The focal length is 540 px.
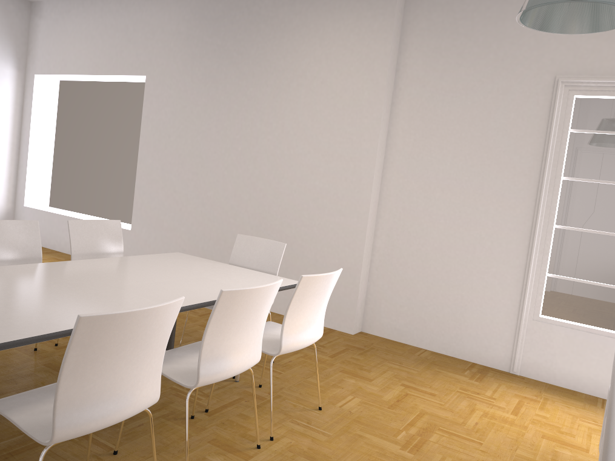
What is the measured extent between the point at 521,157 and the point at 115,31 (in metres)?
5.25

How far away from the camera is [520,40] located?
4534 mm

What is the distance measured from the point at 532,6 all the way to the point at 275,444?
246 cm

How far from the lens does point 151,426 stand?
2.24 metres

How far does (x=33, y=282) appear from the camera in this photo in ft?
9.36

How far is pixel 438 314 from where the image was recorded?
16.2 ft

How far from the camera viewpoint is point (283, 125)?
5.57 m

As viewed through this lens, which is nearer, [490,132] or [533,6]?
[533,6]

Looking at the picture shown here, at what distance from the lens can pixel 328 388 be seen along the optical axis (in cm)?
380

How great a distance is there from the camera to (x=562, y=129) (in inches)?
173

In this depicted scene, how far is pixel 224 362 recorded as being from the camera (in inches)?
98.6

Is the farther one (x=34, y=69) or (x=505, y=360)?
(x=34, y=69)

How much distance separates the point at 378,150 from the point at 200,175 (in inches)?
87.0

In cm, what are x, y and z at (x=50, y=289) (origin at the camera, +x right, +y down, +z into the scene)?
(-131, 30, 275)

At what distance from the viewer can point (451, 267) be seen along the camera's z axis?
4883mm

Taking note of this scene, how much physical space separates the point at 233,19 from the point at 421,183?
2801 mm

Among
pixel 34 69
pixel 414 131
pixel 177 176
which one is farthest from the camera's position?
pixel 34 69

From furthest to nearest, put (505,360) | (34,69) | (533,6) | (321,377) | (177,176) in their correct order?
(34,69) → (177,176) → (505,360) → (321,377) → (533,6)

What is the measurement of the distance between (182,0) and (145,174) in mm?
2110

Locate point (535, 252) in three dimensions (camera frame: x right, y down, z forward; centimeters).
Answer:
(191, 19, 450)

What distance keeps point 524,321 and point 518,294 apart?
9.3 inches

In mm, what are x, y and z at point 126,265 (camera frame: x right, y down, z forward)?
(-1205, 234, 3589)

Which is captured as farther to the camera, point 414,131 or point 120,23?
point 120,23
